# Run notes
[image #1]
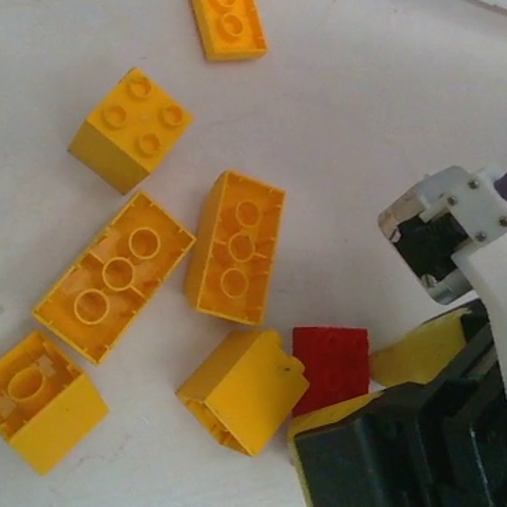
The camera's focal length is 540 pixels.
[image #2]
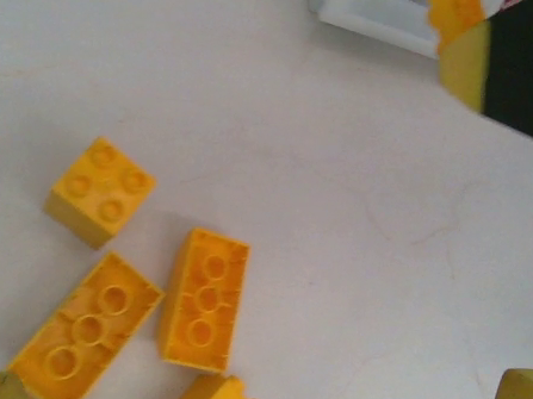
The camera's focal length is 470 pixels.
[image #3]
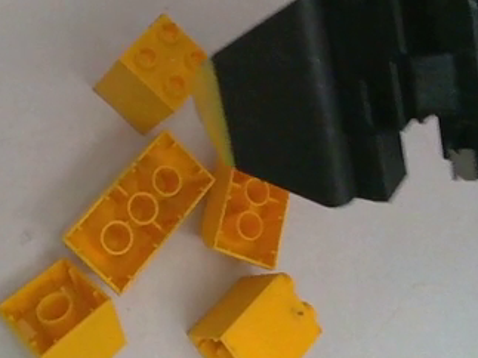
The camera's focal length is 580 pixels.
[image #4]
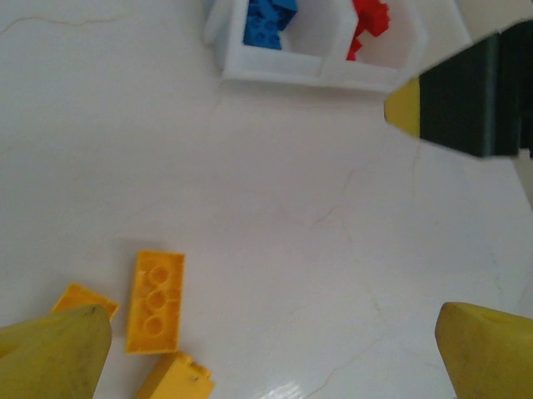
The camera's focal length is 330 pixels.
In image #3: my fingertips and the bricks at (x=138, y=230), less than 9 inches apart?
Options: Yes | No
Yes
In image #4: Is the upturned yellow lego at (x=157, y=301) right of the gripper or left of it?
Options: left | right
left
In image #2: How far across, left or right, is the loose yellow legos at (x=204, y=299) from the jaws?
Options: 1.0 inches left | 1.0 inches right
1.0 inches left
